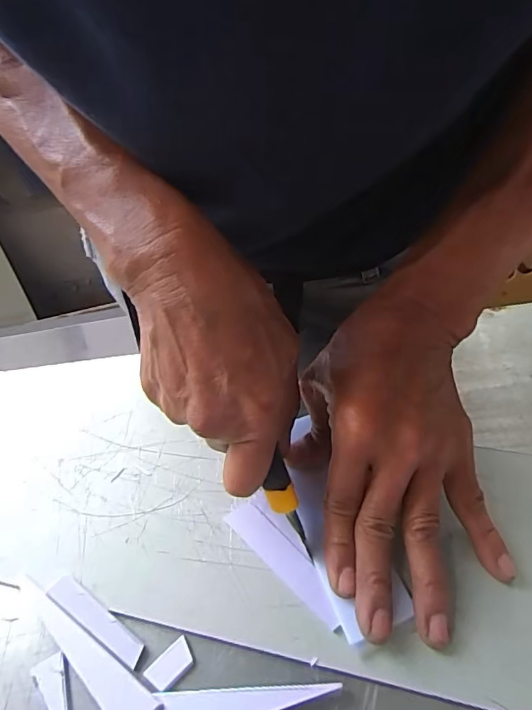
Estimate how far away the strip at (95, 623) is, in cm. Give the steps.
Edges: (54, 582), (139, 659)
Real size ≈ 6.1 cm
Size in the image = √((139 − 54)² + (659 − 582)²) = 115 px
Focal length ≈ 480 px
Depth = focal length × real size / size in the image = 480 × 6.1 / 115 = 25.5 cm
